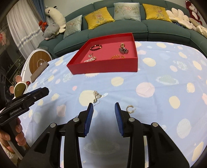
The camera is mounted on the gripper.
[request] Could you work out the distance between the spot at (75, 36) and the red tray located at (103, 66)? No need to be exact.
[reply] 106 cm
[request] What depth does the camera see the red tray located at (103, 66) at? No need to be exact.
[reply] 23 cm
[request] From the camera, how far is the spot at (158, 97)? No need to be exact.
[reply] 15 cm
[request] Measure how far the spot at (51, 25) and the spot at (158, 97) are from each other. No need to be exact.
[reply] 175 cm
[request] Which of these is closer to the viewer: the spot at (110, 71) or the spot at (75, 36)?
[reply] the spot at (110, 71)
[request] Range to the spot at (51, 25)? No need to be exact.
[reply] 94 cm
[request] please estimate depth for the spot at (70, 116)
No need to be exact.
[reply] 19 cm
[request] How far does the spot at (72, 22) lie from the point of view of this shot? No need to be exact.
[reply] 105 cm
